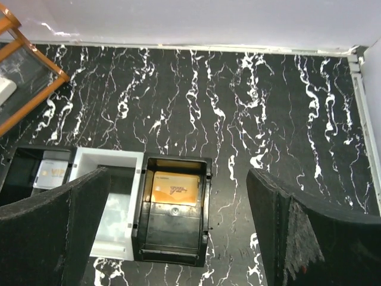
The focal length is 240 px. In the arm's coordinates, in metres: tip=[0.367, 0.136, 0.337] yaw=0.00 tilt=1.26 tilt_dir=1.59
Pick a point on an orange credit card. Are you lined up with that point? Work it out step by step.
Orange credit card: pixel (172, 188)
Spot straight below the gripper: (192, 215)
Offset right in the picture ≈ -0.038 m
Offset up in the picture ≈ 0.052 m
Picture right, in the arm's axes = (cos(yaw), sin(yaw)) = (cos(0.00), sin(0.00)) = (1.000, 0.000)
Picture up, in the arm's axes = (-sin(yaw), cos(yaw)) = (0.000, 1.000)
Move = offset right · picture right + offset up · picture up = -0.038 · (1.000, 0.000) + 0.052 · (0.000, 1.000) = (-0.038, 0.052) m
New position = tip + move = (0.367, 0.136) + (-0.038, 0.052) = (0.329, 0.188) m
Distance to move = √((-0.038)² + 0.052²) = 0.064 m
Lined up (within 0.02 m)? 0.064 ≥ 0.02, so no
